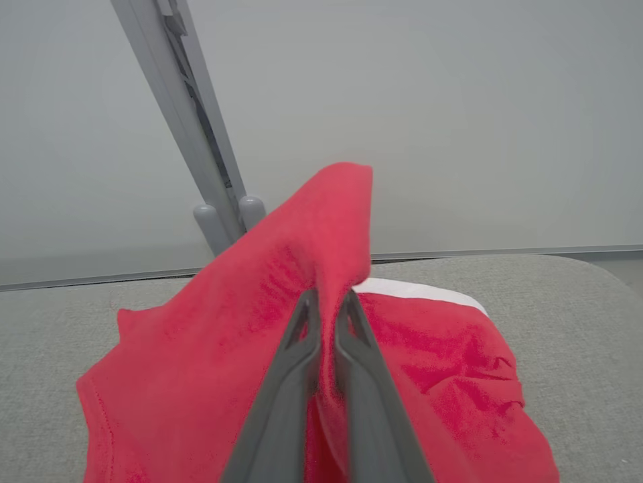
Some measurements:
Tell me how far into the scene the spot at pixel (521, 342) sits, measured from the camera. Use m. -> 0.210 m
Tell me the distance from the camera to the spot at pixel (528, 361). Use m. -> 0.201 m
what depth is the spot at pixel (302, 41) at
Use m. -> 0.382 m
